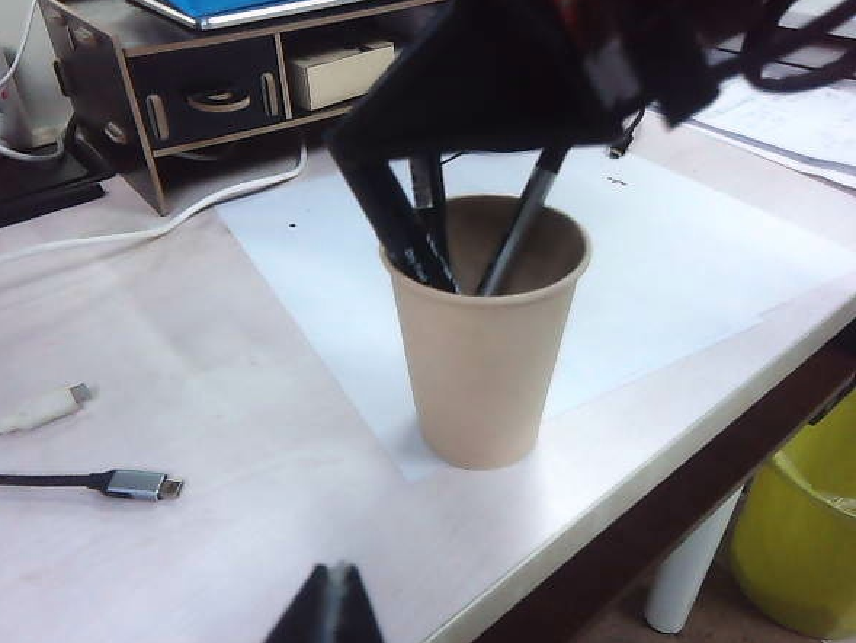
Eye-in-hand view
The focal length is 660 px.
Between the white paper sheet at column 689, row 262 and the paper cup at column 483, row 354, my fingertips are closest to the paper cup.
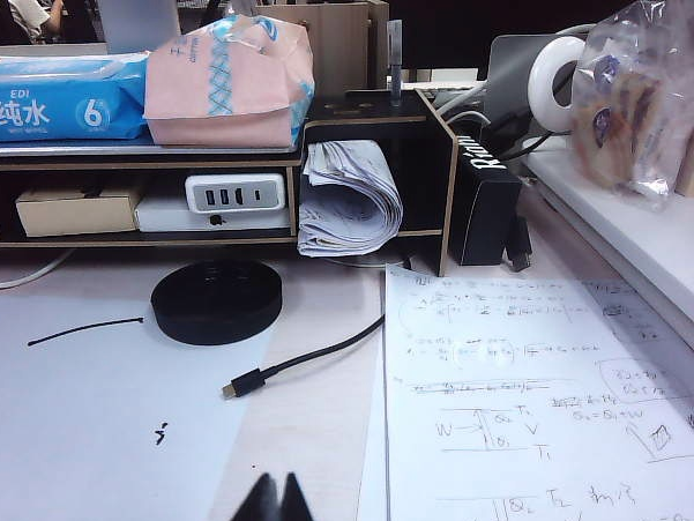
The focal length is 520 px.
Between the white paper sheet at column 540, row 412 and the black round lid at column 215, row 300, my fingertips are closest to the white paper sheet.
